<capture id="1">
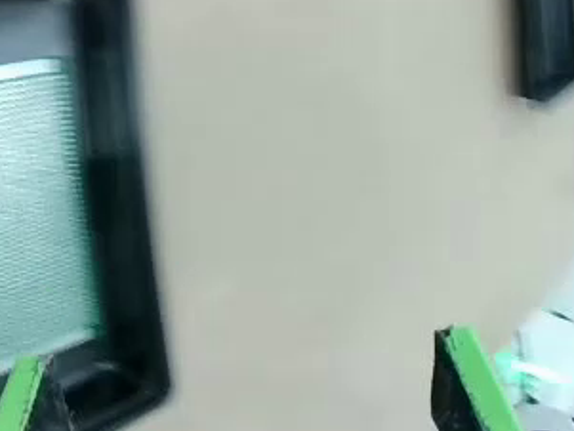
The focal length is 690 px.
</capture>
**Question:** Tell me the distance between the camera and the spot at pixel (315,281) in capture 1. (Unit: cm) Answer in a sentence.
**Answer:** The scene depth at the spot at pixel (315,281) in capture 1 is 39.8 cm.

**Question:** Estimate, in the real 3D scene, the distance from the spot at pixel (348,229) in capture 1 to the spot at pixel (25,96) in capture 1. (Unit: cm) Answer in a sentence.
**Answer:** Between the spot at pixel (348,229) in capture 1 and the spot at pixel (25,96) in capture 1, the distance is 22.4 cm.

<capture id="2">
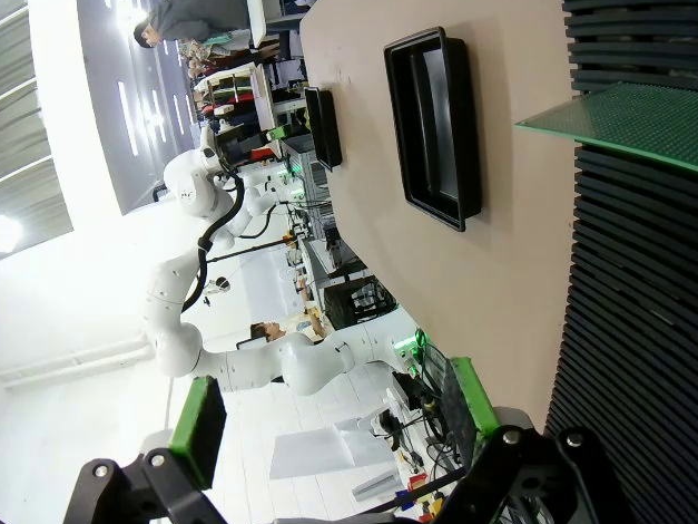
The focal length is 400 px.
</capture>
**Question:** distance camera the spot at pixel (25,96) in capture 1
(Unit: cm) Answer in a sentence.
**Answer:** The image puts the spot at pixel (25,96) in capture 1 at a depth of 24.4 cm.

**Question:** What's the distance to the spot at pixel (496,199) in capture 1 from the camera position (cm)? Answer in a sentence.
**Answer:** The depth of the spot at pixel (496,199) in capture 1 is 57.9 cm.

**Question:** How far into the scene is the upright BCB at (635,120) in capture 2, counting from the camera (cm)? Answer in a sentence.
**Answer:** From where the picture was taken, the upright BCB at (635,120) in capture 2 is about 11.8 cm away.

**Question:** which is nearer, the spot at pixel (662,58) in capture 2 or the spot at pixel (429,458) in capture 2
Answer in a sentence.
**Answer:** Comparing the spot at pixel (662,58) in capture 2 with the spot at pixel (429,458) in capture 2, the nearer to the camera is the spot at pixel (662,58) in capture 2.

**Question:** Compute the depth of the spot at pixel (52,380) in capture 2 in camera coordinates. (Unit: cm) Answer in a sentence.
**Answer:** The camera is separated from the spot at pixel (52,380) in capture 2 by 386.9 cm.

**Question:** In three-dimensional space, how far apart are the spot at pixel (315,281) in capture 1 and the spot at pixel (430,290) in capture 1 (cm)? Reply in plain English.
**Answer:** Straight-line distance, the spot at pixel (315,281) in capture 1 to the spot at pixel (430,290) in capture 1: 14.4 cm.

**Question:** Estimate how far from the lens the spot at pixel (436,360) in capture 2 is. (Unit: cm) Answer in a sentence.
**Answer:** The spot at pixel (436,360) in capture 2 has a depth from the camera of 101.2 cm.

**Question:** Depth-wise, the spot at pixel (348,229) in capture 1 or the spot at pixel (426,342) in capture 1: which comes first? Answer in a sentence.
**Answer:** The nearer to the camera, of the spot at pixel (348,229) in capture 1 and the spot at pixel (426,342) in capture 1, is the spot at pixel (348,229) in capture 1.

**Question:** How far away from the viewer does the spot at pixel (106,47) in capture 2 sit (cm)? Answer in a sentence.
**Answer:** The spot at pixel (106,47) in capture 2 lies at roughly 366.2 cm from the camera.

